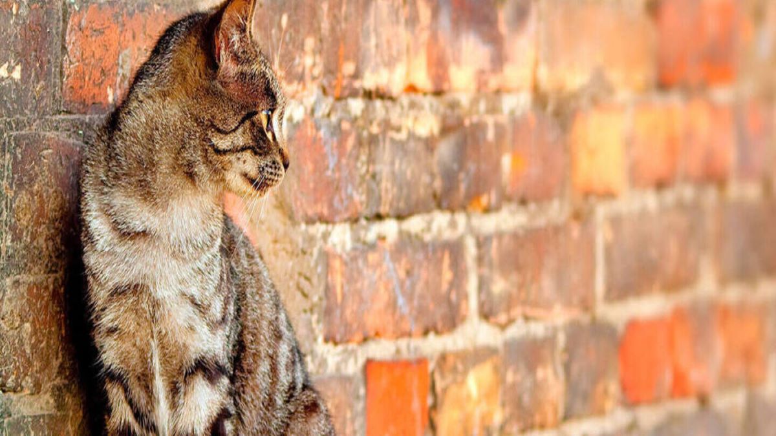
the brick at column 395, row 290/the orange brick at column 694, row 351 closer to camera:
the brick
